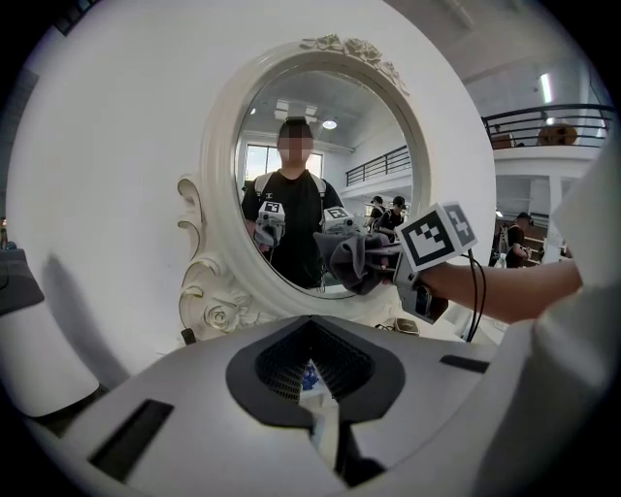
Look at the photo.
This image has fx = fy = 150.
distance from camera to pixel x=375, y=320 (centimeters)? Answer in JSON. Answer: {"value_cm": 33.7}
Please report the distance between the lens and pixel x=219, y=304. Measure in centimeters. Answer in JSON. Answer: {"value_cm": 21.5}
If you stretched a string from the cloth seen at x=350, y=259 straight to pixel x=207, y=249, how long would it be (centimeters)? Answer in JSON. Answer: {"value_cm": 24.6}
How far is the cloth seen at x=350, y=259 from me, looking through this camera (centimeters)? Answer in JSON. Answer: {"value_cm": 26.6}
